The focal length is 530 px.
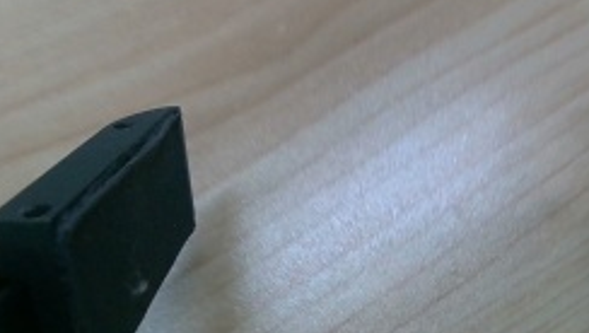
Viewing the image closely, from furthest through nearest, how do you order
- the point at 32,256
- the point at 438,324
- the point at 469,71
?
1. the point at 469,71
2. the point at 438,324
3. the point at 32,256

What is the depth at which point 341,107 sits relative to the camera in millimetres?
120

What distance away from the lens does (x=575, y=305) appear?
3.78 inches

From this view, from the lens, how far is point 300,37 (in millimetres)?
129

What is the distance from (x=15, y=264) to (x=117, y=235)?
1.3 centimetres

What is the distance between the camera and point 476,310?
99 millimetres

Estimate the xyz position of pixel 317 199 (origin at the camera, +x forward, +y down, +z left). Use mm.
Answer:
(112, 7, -5)

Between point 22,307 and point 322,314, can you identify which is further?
point 322,314

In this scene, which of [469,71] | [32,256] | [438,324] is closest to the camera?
[32,256]

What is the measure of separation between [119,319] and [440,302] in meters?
0.06

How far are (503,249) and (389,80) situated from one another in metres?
0.05

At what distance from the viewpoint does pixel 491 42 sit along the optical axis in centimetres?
12.2

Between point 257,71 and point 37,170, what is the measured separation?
0.05 m

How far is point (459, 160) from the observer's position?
0.364 ft

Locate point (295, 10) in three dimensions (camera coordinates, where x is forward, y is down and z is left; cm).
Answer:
(13.3, -4.0, -0.1)

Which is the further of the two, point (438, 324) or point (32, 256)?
point (438, 324)

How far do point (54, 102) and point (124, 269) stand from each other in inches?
2.62

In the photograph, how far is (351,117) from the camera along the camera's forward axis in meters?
0.12

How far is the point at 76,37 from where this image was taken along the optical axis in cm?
13.8

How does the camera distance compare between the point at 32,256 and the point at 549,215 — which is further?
the point at 549,215

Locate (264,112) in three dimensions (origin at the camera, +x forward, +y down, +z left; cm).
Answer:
(12.2, -1.3, 0.6)

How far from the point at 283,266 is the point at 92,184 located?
0.04 metres

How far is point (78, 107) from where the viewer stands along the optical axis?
0.13 metres
